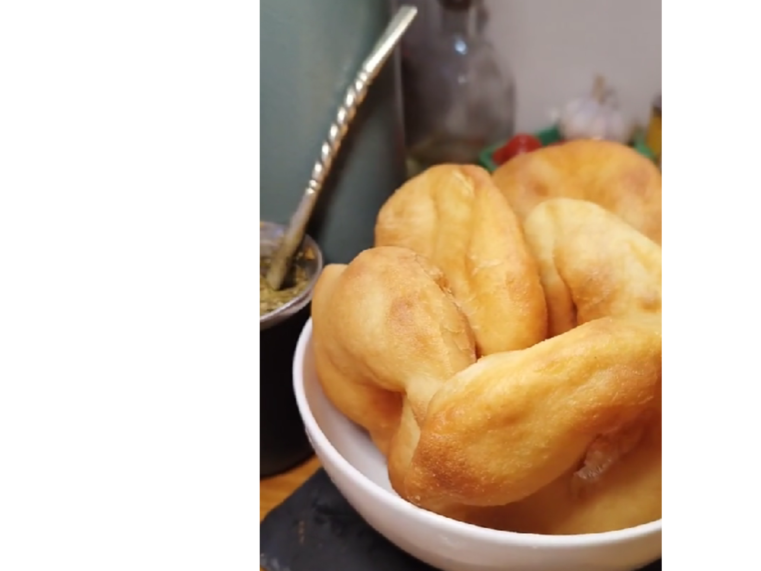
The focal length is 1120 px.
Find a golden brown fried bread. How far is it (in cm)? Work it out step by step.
Position in the image: (535, 415)
Edges: (403, 489), (661, 345)
Apparent size = √((661 - 403)² + (489 - 345)²) = 295 px
True size ≈ 10.2 cm
Distance from the camera = focal length · true size / apparent size = 1120 · 10.2 / 295 = 38.7 cm
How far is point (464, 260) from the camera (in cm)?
46.0
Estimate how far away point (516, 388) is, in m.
0.384
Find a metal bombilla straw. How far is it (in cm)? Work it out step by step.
Position in the image: (335, 142)
Edges: (268, 283), (404, 6)
Apparent size = √((404 - 268)² + (283 - 6)²) = 309 px
True size ≈ 14.4 cm
Distance from the camera = focal length · true size / apparent size = 1120 · 14.4 / 309 = 52.2 cm
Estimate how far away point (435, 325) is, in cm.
42.2
